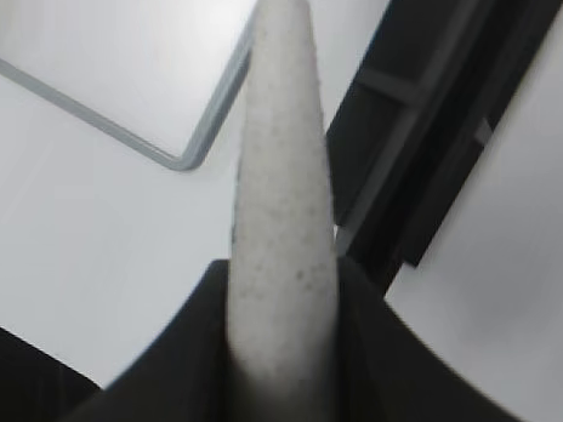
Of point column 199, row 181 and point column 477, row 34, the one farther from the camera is point column 199, row 181.
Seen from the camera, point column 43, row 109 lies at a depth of 35 centimeters.
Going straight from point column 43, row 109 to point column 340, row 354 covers 30 centimeters.
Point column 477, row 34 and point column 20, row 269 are 30 centimeters apart.
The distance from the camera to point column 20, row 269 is 37 centimeters.
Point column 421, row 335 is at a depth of 34 centimeters.
